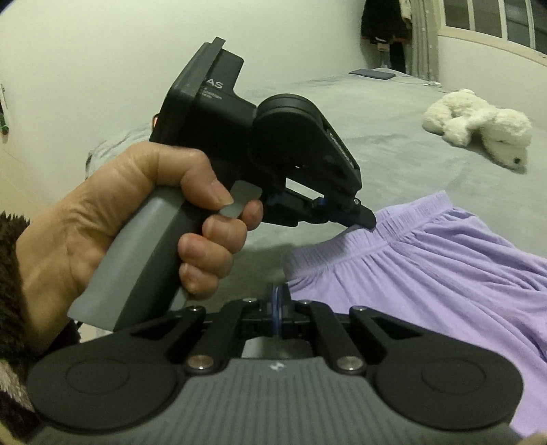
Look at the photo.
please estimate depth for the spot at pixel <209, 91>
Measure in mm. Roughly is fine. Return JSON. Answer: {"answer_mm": 117}
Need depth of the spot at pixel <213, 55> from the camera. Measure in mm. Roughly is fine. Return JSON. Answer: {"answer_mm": 127}
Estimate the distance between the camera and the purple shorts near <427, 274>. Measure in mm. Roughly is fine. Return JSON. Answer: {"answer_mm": 171}
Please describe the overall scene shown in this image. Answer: A hand holds a black and grey device whose dark gripper fingers are at the edge of a lavender garment. The garment lies on a grey fabric surface resembling a bed, with a fluffy white object further back. A pale wall and part of a window are visible in the background.
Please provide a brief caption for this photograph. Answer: Handheld gripper at a lavender garment
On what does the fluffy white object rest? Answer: The fluffy white object rests on the grey fabric surface.
